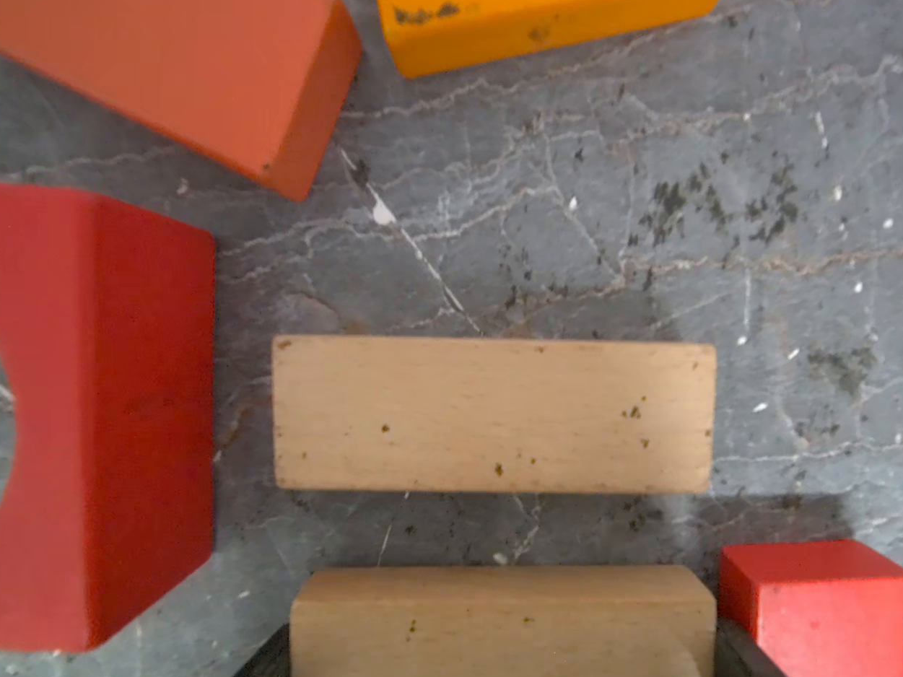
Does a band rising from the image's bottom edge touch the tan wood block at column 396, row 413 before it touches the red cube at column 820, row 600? no
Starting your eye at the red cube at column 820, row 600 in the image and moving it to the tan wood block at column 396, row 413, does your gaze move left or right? left
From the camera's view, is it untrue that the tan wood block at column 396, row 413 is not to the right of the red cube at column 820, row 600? no
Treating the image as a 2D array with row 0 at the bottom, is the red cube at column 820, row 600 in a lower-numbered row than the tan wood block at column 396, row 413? yes
